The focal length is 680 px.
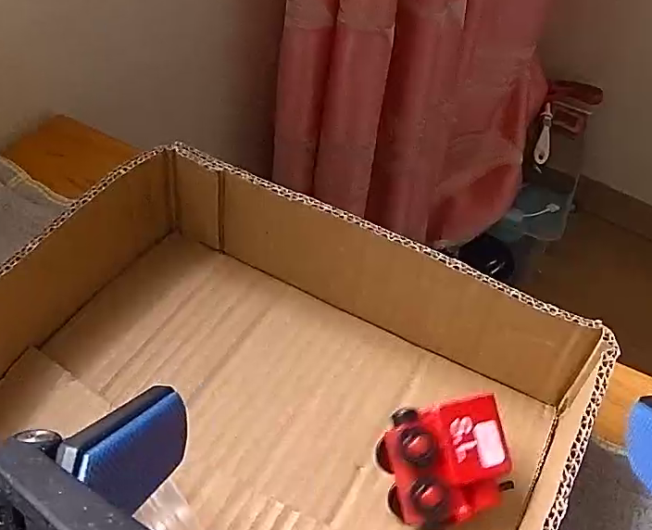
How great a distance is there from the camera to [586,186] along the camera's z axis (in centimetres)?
131.7

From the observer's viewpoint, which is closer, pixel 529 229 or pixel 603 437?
pixel 603 437

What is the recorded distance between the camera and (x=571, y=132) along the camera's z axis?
3.855 feet

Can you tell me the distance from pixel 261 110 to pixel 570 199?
1.882 ft

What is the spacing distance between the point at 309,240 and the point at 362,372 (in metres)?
0.072

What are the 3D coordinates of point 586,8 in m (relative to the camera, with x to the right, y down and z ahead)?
(0.469, -0.469, 1.136)

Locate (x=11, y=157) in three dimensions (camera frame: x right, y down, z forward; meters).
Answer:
(-0.230, -0.075, 0.461)

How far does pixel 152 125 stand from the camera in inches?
24.92

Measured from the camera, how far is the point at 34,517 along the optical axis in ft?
0.248

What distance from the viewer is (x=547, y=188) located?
1.111m

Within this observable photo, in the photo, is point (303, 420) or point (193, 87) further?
point (193, 87)

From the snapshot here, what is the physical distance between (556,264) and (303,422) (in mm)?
1002

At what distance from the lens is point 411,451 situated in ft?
0.892

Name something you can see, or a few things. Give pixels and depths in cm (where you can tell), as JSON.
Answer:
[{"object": "box", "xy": [580, 398]}, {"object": "red toy train", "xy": [447, 459], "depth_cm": 27.6}]

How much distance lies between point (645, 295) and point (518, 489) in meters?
1.026

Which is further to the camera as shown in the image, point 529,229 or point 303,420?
point 529,229

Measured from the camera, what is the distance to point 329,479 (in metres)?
0.301

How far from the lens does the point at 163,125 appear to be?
651 mm
